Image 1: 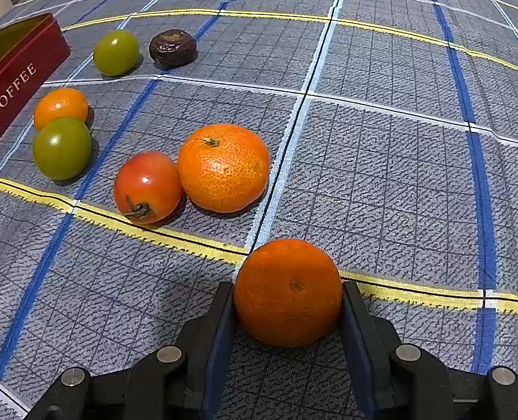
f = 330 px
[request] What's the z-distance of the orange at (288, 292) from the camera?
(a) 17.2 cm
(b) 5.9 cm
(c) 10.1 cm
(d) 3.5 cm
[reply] (c)
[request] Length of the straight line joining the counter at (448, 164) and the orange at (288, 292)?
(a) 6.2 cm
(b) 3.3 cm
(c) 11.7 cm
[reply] (c)
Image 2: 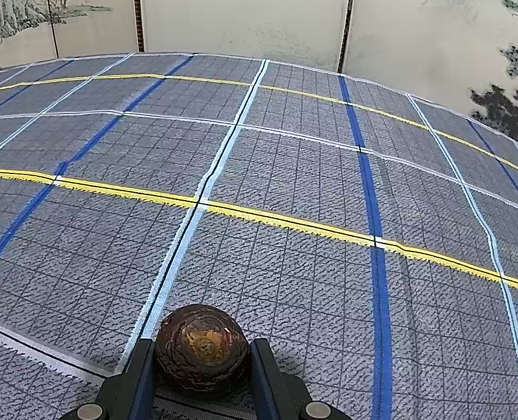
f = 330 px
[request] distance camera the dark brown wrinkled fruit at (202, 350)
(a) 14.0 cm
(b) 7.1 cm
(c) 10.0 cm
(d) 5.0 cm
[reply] (c)
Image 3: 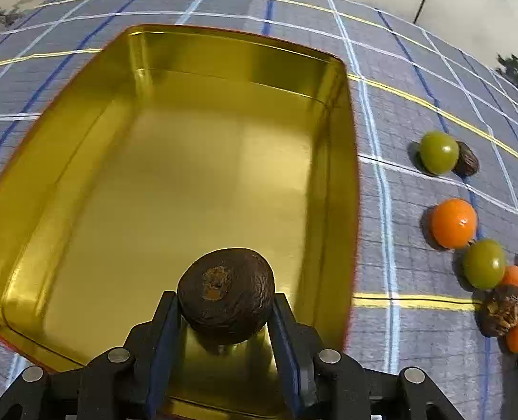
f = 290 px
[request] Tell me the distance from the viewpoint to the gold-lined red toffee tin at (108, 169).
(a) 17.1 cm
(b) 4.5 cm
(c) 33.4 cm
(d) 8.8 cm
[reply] (a)
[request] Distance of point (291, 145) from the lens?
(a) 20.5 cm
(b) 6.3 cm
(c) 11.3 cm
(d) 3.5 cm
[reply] (a)
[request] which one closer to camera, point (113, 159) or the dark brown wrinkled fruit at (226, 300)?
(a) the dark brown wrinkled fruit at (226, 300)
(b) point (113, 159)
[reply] (a)
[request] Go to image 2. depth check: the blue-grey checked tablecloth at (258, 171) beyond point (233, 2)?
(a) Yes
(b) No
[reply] (b)
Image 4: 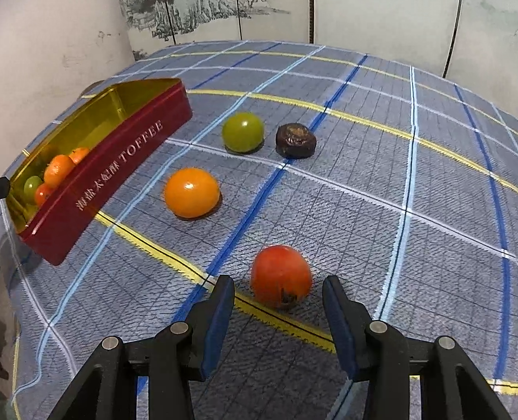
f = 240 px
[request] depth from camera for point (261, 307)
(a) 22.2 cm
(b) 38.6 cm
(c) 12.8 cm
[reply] (c)
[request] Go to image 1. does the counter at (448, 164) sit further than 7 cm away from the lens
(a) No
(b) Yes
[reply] (b)
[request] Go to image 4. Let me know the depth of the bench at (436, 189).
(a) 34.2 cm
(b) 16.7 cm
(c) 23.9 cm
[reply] (b)
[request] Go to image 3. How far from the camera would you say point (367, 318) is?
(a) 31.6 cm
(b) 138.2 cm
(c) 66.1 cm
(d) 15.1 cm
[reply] (d)
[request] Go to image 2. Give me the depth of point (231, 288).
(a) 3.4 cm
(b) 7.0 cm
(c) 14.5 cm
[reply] (c)
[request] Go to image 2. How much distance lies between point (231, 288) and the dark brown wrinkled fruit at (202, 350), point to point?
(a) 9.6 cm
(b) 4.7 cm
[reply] (b)
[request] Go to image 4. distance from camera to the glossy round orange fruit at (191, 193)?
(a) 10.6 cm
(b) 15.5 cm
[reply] (b)
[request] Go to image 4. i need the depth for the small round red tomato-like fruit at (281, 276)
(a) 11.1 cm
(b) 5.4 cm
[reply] (a)
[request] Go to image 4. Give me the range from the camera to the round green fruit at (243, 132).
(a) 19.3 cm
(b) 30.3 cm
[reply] (a)
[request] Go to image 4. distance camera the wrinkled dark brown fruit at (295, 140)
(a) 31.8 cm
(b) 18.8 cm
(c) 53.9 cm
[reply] (b)
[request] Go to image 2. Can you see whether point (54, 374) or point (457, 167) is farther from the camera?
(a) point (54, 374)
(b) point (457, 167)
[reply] (b)
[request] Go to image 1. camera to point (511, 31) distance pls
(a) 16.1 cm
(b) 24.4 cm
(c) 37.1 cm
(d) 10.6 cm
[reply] (b)
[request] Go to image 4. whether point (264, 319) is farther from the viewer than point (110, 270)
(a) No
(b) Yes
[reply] (a)
